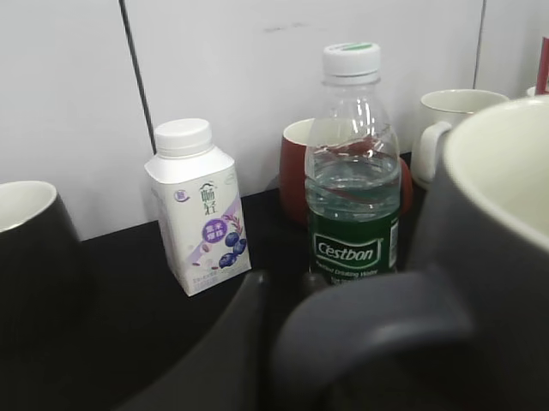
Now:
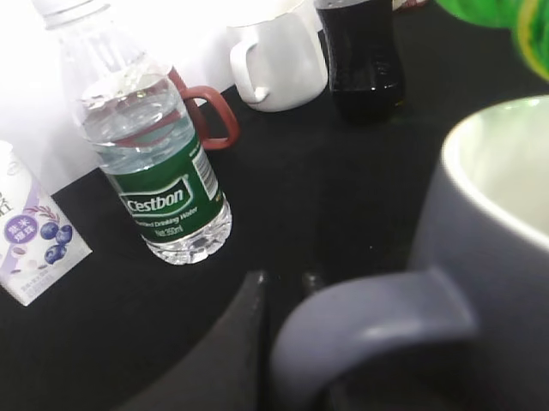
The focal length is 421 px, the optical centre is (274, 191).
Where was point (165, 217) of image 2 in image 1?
[347, 269]
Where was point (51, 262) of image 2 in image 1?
[221, 266]
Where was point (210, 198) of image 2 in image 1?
[390, 266]
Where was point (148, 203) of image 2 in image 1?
[340, 251]
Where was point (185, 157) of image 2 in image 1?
[387, 224]
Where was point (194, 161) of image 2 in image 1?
[391, 229]
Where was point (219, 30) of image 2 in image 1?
[403, 104]
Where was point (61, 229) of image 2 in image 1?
[239, 240]
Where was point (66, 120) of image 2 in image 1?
[254, 145]
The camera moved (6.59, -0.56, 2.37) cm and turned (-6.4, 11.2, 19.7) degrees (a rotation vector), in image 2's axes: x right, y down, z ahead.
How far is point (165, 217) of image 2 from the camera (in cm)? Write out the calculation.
Same point in image 1: (347, 269)
Lens distortion: small
Corrected for the turn = (347, 269) rotated by (6.4, -11.2, -19.7) degrees = (278, 207)
Parallax in x = 278 - 165 = 113 px
Pixels from centre = 278 - 274 = 4 px
Depth = (focal length × move right - pixels from centre × move ahead) / parallax = (421 × 6.59 - 4 × 2.37) / 113 = (2774.39 - 9.48) / 113 = 2764.91 / 113 = 24.5 cm
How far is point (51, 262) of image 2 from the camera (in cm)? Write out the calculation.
Same point in image 1: (221, 266)
Lens distortion: small
Corrected for the turn = (221, 266) rotated by (6.4, -11.2, -19.7) degrees = (159, 249)
Parallax in x = 159 - 51 = 108 px
Pixels from centre = 159 - 274 = -115 px
Depth = (focal length × move right - pixels from centre × move ahead) / parallax = (421 × 6.59 - (-115) × 2.37) / 108 = (2774.39 - (-272.55)) / 108 = 3046.94 / 108 = 28.2 cm
